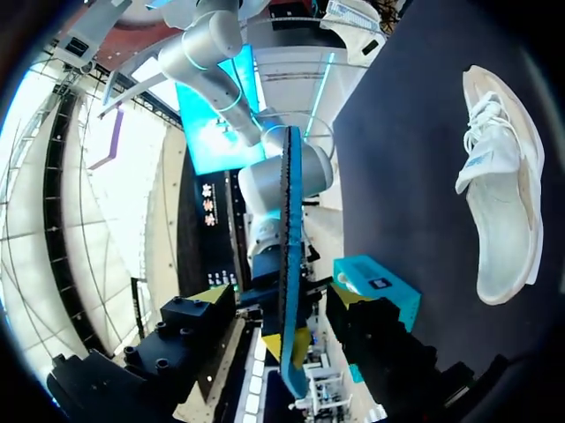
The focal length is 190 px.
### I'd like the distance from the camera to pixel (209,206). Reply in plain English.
The range from the camera to pixel (209,206) is 6.72 metres.

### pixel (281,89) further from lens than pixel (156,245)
No

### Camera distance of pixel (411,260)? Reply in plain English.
The range from the camera to pixel (411,260) is 0.37 metres.

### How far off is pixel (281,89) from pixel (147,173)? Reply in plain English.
The vector from pixel (147,173) to pixel (281,89) has a length of 4.29 metres.

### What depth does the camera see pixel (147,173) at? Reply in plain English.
The scene depth at pixel (147,173) is 4.36 metres.

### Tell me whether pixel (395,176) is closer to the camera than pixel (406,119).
No

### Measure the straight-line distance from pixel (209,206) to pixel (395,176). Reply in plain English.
The direct distance between pixel (209,206) and pixel (395,176) works out to 6.97 metres.

